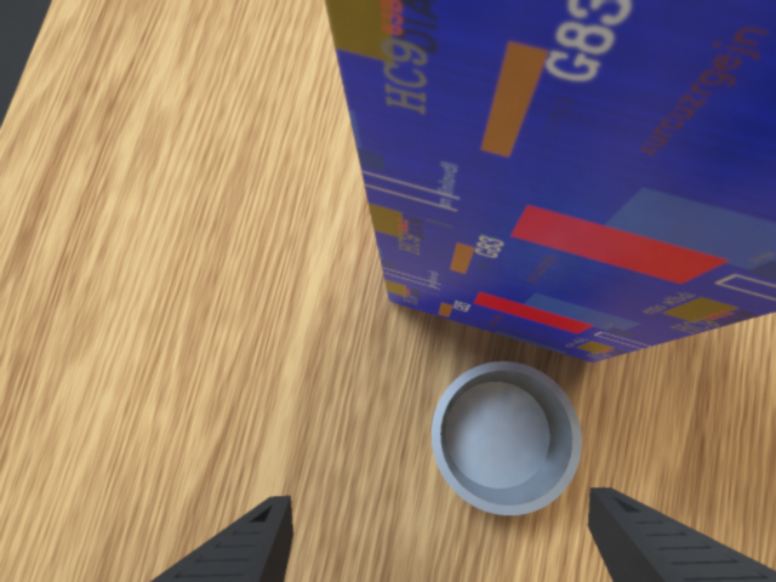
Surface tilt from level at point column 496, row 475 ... 0 degrees
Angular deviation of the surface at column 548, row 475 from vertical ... 8 degrees
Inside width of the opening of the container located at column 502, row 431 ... 0.039 metres
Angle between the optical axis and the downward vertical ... 12 degrees
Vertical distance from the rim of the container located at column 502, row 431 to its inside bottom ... 0.018 metres
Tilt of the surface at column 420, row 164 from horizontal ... 90 degrees
